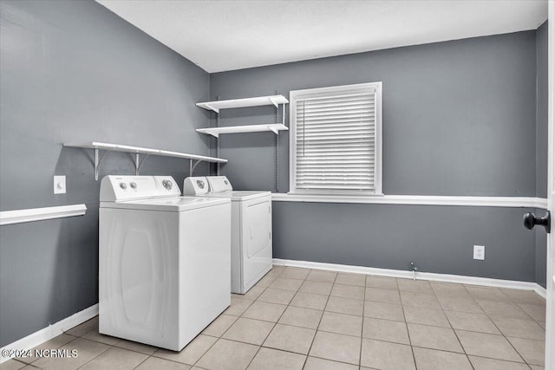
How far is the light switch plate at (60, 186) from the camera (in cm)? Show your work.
Endpoints: (59, 175), (59, 194)
Physical size ≈ 12.5 cm
Size in pixels = 194 − 175 = 19 px
Focal length ≈ 280 px
Distance = focal length × physical size / size in pixels = 280 × 12.5 / 19 = 184.2 cm
